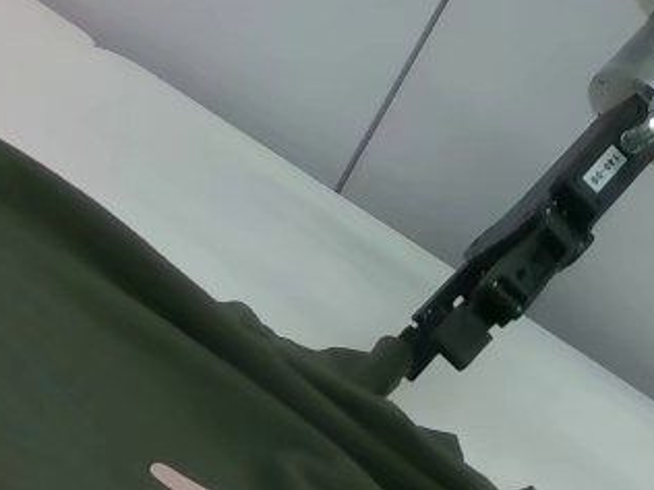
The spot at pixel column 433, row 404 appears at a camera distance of 62 centimeters.
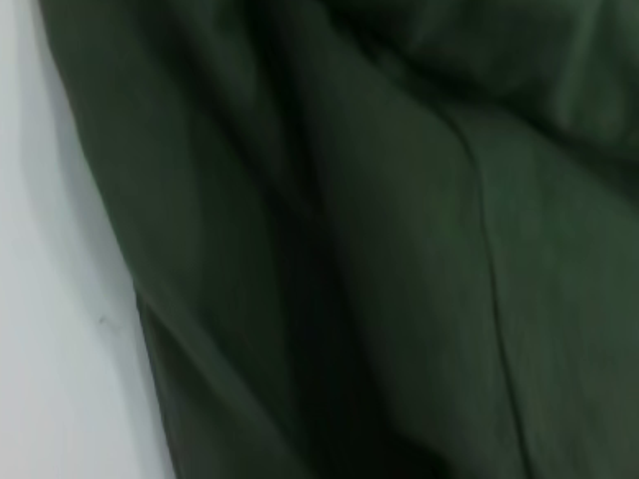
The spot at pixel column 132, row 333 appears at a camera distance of 19 centimeters.
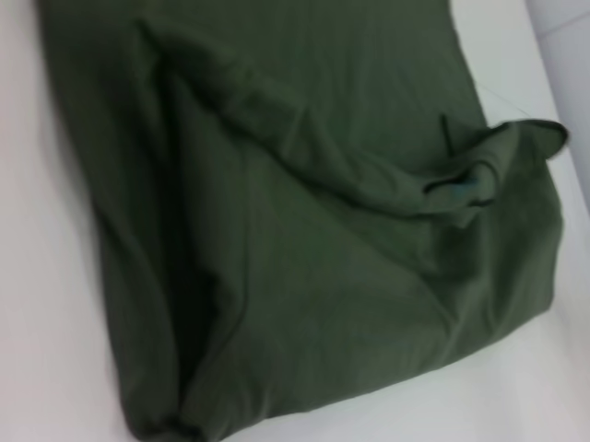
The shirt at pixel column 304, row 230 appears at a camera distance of 33 centimeters.
